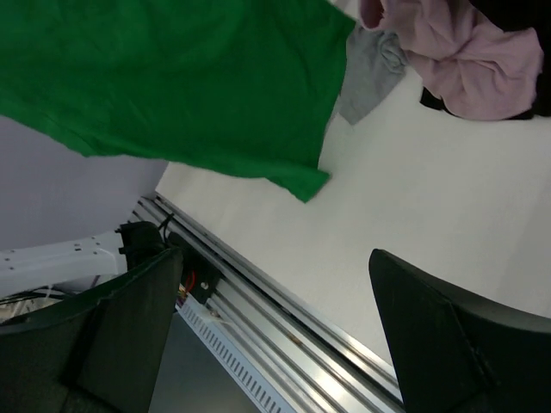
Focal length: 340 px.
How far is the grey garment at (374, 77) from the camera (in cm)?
53.8
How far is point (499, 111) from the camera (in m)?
0.408
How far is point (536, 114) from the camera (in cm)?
38.4
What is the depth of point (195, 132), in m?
0.456
